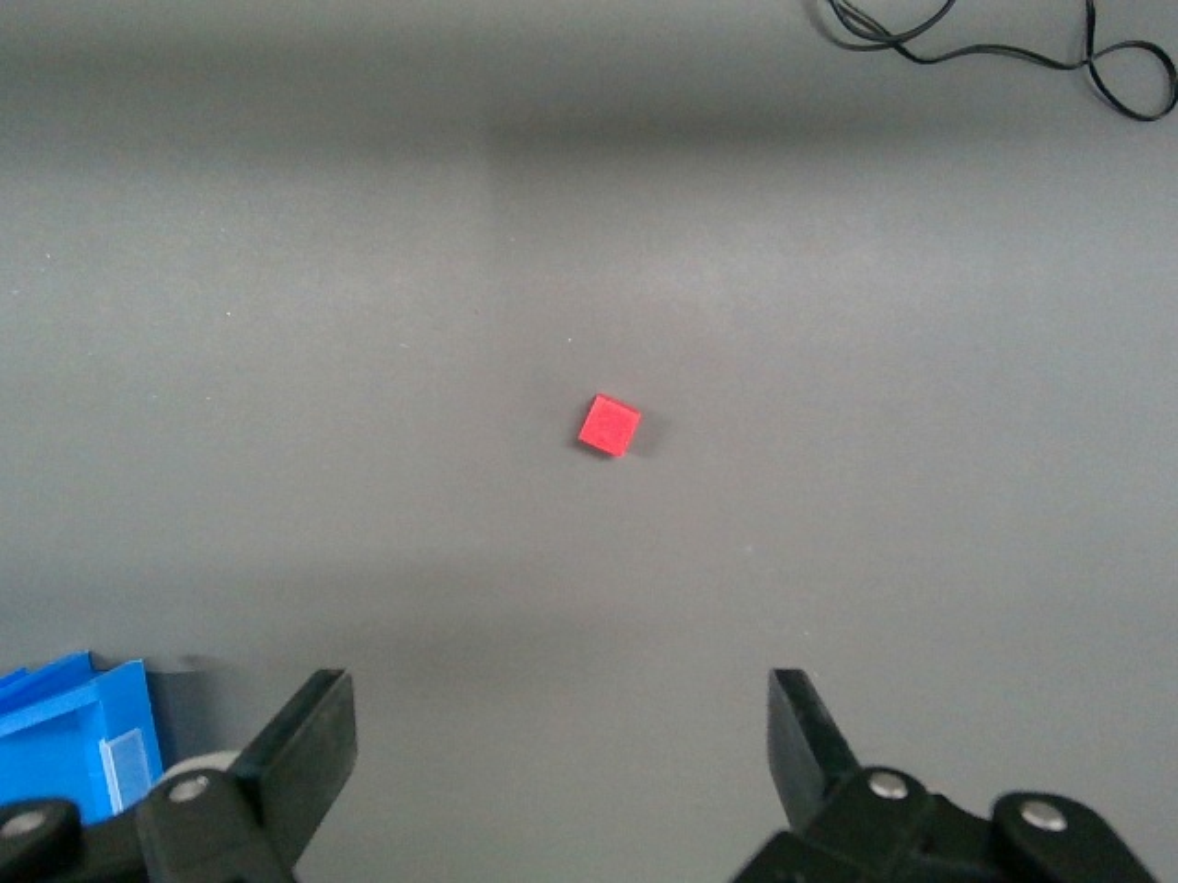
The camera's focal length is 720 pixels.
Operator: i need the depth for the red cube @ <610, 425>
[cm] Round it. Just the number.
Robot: 55
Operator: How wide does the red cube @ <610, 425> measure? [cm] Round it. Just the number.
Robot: 4
